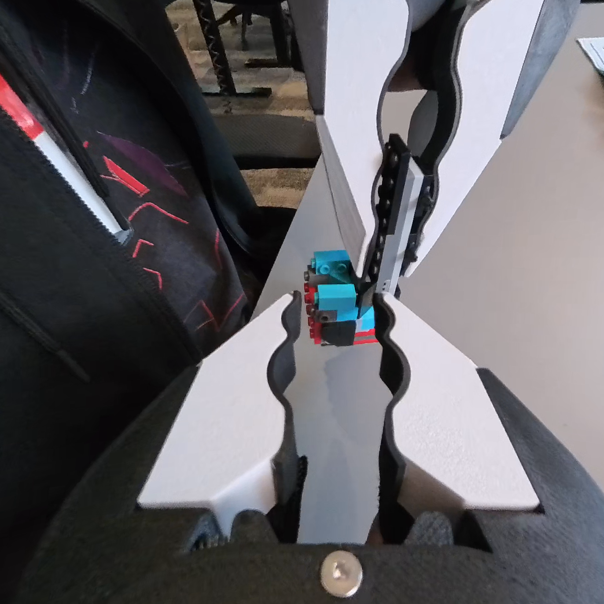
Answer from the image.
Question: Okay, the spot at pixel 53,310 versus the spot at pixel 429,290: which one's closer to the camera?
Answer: The spot at pixel 53,310.

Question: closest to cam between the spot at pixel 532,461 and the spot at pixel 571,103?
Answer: The spot at pixel 532,461.

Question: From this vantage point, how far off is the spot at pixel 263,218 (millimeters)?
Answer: 371 millimeters.

